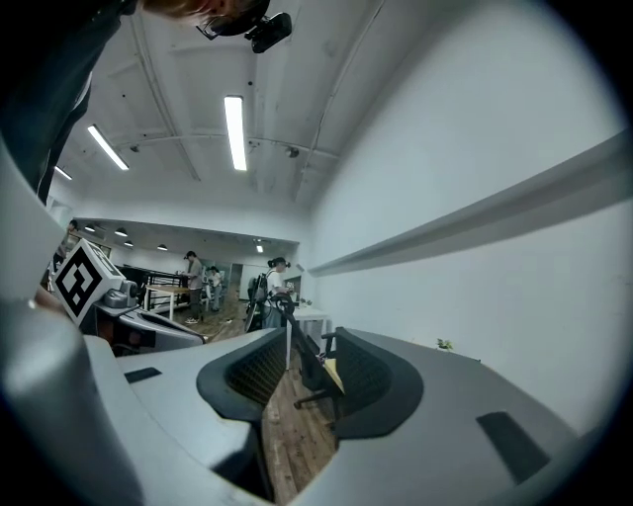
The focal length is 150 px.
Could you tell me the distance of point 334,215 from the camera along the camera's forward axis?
2.028 metres

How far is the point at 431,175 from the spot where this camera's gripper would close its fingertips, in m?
1.011

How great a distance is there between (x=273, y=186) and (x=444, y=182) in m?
3.237

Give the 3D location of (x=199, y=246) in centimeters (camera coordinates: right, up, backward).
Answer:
(-438.6, 23.3, -479.5)

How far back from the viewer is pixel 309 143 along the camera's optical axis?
196.3 centimetres

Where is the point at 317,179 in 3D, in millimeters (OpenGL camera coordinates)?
(37, 1413, -2707)

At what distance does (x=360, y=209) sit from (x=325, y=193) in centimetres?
129.4

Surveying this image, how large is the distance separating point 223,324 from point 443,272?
13.452 feet

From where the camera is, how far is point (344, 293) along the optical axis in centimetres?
182.3

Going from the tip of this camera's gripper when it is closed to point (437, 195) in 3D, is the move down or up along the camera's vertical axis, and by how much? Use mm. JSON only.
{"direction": "up", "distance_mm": 364}

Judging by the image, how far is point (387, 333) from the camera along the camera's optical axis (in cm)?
105.7

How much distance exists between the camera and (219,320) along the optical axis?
3.274 meters

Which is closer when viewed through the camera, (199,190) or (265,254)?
(199,190)

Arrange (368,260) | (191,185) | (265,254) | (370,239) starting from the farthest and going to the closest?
(265,254), (191,185), (368,260), (370,239)

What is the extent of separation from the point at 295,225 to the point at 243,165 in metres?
1.689

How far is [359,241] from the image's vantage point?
1379mm

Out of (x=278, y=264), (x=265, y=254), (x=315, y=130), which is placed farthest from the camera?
(x=265, y=254)

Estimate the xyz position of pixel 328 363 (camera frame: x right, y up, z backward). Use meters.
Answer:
(0.068, -0.584, -0.684)

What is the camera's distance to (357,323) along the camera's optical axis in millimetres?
1462

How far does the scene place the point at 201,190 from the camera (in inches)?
110.82

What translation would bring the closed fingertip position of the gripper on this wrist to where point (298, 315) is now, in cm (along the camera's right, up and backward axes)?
(-22.2, -75.7, -172.2)

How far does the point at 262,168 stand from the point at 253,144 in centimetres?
57.3

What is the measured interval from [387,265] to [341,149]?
1.874 metres

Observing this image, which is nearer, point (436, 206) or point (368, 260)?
point (436, 206)

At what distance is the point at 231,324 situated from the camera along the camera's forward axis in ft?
10.381

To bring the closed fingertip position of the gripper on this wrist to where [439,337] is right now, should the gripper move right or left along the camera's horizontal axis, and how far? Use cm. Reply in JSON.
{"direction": "right", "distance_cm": 72.8}

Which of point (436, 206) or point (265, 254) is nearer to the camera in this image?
point (436, 206)
